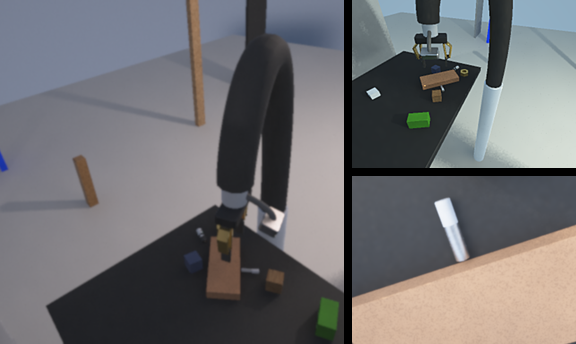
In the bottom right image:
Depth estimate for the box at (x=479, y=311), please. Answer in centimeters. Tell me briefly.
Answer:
The box at (x=479, y=311) lies at roughly 19.2 cm from the camera.
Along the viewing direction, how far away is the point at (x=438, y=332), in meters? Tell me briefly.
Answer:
Relative to the camera, the point at (x=438, y=332) sits at a depth of 0.200 m.
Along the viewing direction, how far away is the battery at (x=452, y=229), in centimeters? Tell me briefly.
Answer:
From the viewpoint of this photo, the battery at (x=452, y=229) is 18.8 cm away.
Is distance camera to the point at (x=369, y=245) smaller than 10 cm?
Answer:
No
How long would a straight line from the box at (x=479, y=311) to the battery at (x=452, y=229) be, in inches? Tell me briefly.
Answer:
The distance of the box at (x=479, y=311) from the battery at (x=452, y=229) is about 2.4 in.
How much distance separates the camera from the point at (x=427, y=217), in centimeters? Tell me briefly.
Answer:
The point at (x=427, y=217) appears at a camera distance of 19.7 cm.
